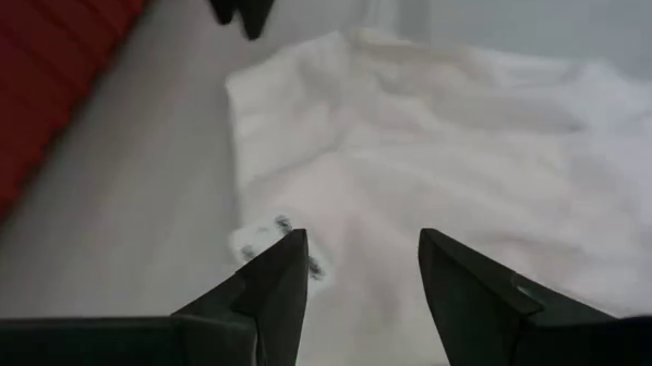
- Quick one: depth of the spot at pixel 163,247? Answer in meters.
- approx. 0.205 meters
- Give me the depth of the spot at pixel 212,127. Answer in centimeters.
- approx. 24.5 centimeters
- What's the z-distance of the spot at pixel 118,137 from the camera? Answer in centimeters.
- approx. 26.3 centimeters
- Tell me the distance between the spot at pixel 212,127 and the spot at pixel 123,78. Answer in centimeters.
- approx. 11.8 centimeters
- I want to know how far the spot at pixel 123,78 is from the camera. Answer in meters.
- approx. 0.298 meters
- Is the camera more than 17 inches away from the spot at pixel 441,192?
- no
